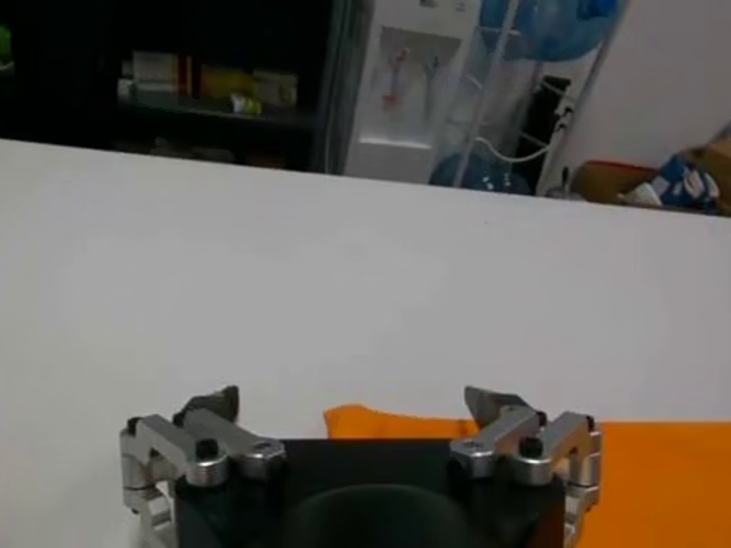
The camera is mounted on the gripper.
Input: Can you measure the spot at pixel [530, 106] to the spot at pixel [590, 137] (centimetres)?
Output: 38.3 centimetres
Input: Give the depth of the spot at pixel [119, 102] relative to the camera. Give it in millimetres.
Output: 1377 millimetres
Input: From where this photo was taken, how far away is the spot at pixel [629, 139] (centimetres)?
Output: 214.2 centimetres
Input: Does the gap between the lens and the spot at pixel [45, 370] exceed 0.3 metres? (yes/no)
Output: no
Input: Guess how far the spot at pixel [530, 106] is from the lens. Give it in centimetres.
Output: 189.3 centimetres
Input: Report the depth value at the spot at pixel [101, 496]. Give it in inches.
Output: 6.9 inches
